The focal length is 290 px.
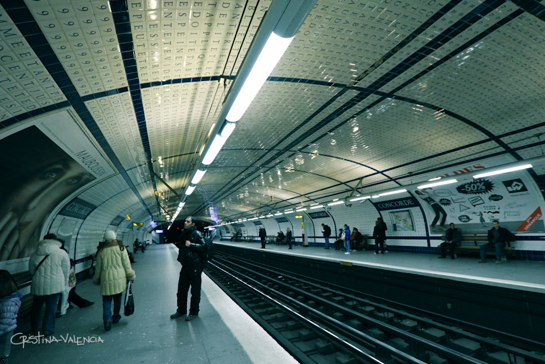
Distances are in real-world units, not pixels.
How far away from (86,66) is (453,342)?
7361 millimetres

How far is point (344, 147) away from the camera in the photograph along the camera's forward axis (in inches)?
343

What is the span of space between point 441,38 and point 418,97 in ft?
5.58

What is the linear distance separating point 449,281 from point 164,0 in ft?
27.3

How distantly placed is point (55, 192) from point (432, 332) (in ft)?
27.4

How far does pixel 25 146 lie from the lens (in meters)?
3.81

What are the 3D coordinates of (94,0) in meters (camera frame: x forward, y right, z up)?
(2.57, -1.60, 1.63)

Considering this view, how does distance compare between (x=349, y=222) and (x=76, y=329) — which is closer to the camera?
(x=76, y=329)

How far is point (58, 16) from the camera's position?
257cm

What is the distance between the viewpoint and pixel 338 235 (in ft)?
62.5

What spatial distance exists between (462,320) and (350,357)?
341cm

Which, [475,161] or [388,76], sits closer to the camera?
[388,76]

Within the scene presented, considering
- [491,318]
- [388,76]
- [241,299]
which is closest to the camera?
[388,76]

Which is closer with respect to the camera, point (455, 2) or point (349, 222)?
point (455, 2)

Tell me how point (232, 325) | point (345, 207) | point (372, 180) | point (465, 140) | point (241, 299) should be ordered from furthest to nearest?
1. point (345, 207)
2. point (372, 180)
3. point (241, 299)
4. point (465, 140)
5. point (232, 325)

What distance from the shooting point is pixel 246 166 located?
1094 cm

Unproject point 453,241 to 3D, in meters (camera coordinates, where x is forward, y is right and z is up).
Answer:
(11.25, 7.14, -2.35)

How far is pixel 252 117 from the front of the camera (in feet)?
20.7

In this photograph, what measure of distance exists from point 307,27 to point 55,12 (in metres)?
2.69

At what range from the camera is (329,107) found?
6.11m

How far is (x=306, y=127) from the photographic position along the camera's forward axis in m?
7.20

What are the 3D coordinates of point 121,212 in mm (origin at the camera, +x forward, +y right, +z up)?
(13484, -7155, -1459)

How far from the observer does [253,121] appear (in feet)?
21.4
